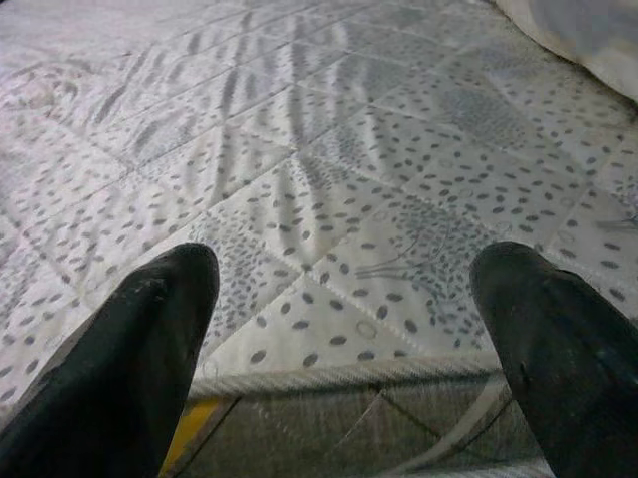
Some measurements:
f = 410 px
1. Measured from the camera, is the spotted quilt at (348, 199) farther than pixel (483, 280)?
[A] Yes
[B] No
A
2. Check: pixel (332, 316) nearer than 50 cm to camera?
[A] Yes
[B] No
A
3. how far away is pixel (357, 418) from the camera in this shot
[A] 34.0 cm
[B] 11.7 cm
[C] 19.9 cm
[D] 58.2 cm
C
